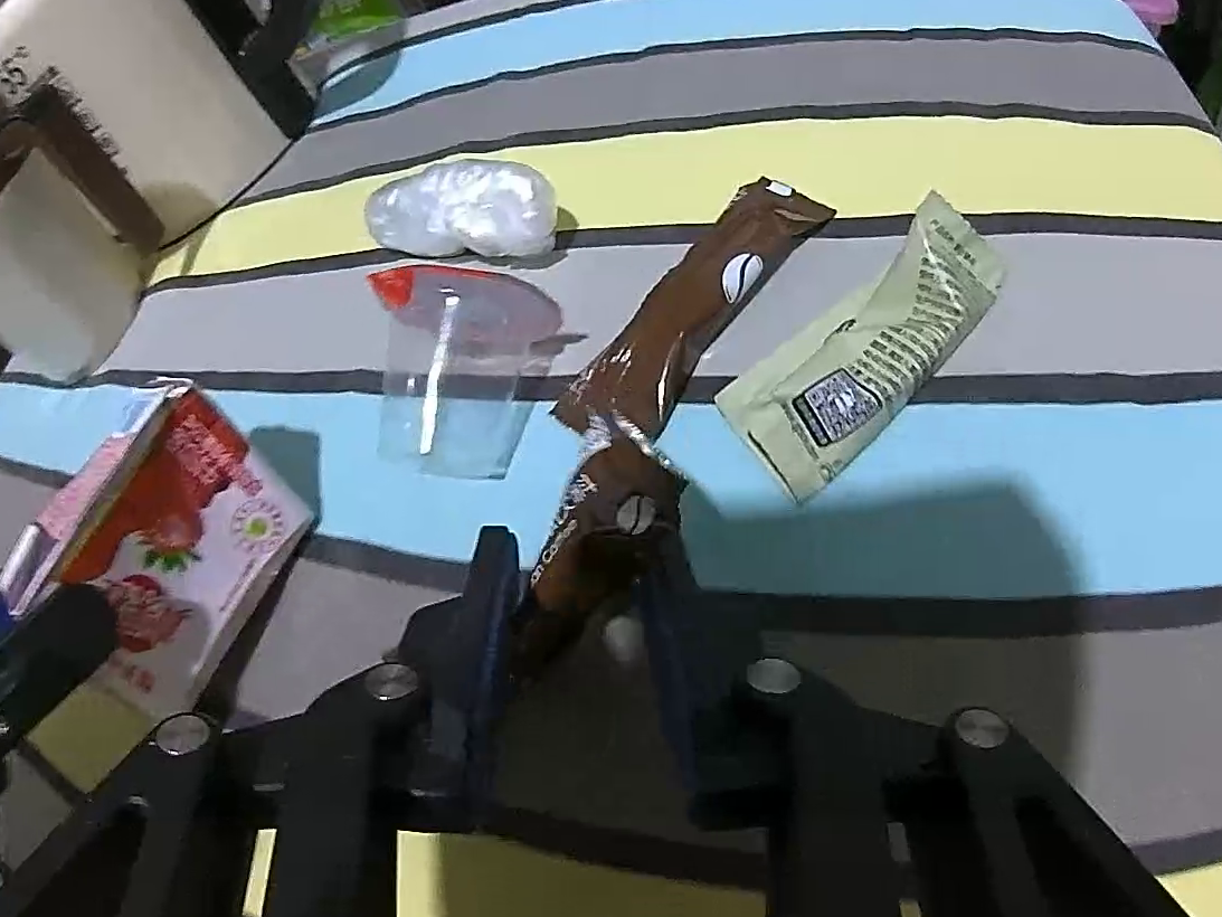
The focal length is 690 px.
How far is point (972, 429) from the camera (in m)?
0.131
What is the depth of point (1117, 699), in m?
0.089
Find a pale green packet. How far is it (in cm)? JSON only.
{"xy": [834, 386], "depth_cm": 13.3}
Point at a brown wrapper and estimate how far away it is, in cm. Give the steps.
Position in the image: (605, 512)
Opposite edges: (547, 537), (620, 593)
Size in the image = √((620 - 547)² + (593 - 537)²) = 92 px
Real size ≈ 1.8 cm
Distance = focal length · real size / size in the image = 690 · 1.8 / 92 = 13.5 cm
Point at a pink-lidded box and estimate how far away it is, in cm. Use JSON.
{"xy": [176, 517], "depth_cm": 14.0}
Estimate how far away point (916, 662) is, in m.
0.110
